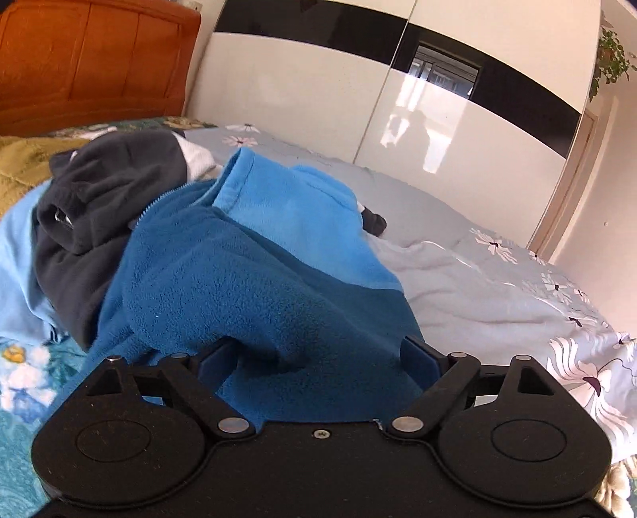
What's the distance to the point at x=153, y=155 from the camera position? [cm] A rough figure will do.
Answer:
25 cm
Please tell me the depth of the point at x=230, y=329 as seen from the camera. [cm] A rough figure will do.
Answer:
11 cm
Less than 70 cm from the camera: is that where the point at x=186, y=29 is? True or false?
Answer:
false
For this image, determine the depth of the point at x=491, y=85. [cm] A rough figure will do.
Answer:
106 cm
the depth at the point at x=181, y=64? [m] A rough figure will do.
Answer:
1.09 m
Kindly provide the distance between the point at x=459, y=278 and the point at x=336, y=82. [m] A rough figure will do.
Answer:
1.26 m
